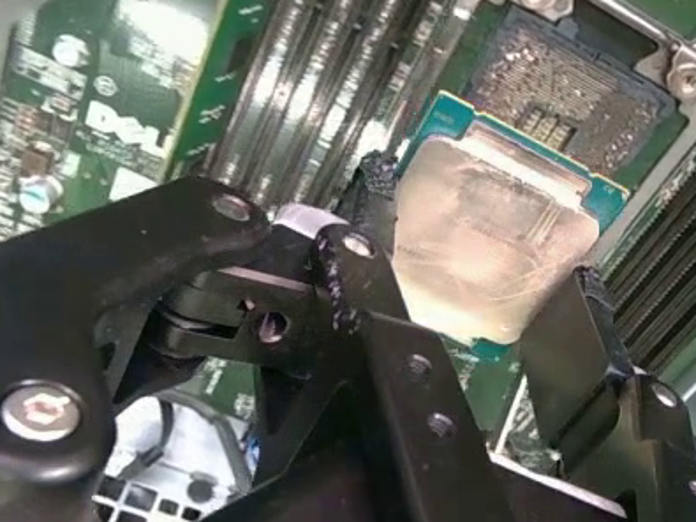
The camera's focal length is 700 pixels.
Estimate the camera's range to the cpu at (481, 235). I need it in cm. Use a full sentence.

The distance from the camera to the cpu at (481, 235) comes out to 14.3 centimetres.

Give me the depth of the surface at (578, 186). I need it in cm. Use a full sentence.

From where the picture was taken, the surface at (578, 186) is about 13.9 centimetres away.

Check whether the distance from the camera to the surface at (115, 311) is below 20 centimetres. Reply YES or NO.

YES

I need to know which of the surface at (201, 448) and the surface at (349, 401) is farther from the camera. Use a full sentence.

Ranking the surface at (201, 448) and the surface at (349, 401) by depth, the farther comes out as the surface at (201, 448).

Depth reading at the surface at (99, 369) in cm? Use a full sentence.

The surface at (99, 369) lies at roughly 7.1 centimetres from the camera.

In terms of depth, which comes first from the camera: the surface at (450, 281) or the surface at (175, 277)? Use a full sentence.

Checking the surface at (450, 281) against the surface at (175, 277), the one with less depth is the surface at (175, 277).

